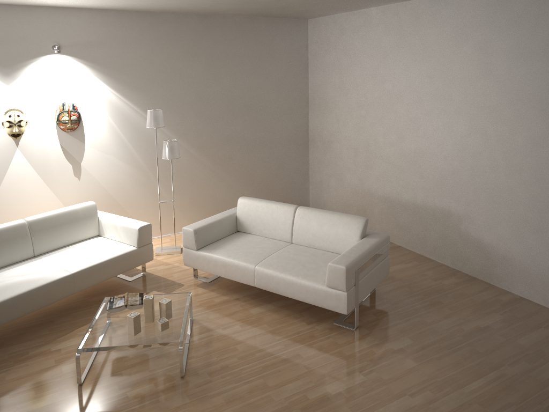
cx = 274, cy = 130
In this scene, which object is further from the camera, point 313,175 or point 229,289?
point 313,175

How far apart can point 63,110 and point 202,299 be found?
2.60 m

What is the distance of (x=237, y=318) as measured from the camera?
156 inches

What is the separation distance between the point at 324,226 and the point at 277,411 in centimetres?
178

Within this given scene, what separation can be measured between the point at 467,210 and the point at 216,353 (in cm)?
278

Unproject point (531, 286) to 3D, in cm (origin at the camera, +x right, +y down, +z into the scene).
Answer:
(228, 138, 416)

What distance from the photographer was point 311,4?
5235 mm

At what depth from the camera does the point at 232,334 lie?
3.72 metres

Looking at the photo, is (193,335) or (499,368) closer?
(499,368)

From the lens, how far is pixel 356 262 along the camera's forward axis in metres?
3.70

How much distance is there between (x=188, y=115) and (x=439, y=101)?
304 cm

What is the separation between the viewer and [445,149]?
15.9ft

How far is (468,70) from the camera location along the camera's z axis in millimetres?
4546

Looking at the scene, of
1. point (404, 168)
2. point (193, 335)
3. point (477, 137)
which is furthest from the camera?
point (404, 168)

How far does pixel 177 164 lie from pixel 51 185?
1462 millimetres

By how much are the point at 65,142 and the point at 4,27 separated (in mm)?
1355

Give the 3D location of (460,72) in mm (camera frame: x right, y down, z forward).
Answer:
(1832, -573, 4630)

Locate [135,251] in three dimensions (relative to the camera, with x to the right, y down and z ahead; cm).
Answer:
(-135, 117, 455)

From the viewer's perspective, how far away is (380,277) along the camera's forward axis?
4141 millimetres

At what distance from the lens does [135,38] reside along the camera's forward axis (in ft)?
18.3

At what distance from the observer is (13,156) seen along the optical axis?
16.6 feet

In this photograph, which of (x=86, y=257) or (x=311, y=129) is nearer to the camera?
(x=86, y=257)

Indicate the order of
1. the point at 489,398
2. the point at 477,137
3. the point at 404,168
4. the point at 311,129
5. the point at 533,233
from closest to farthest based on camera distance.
1. the point at 489,398
2. the point at 533,233
3. the point at 477,137
4. the point at 404,168
5. the point at 311,129
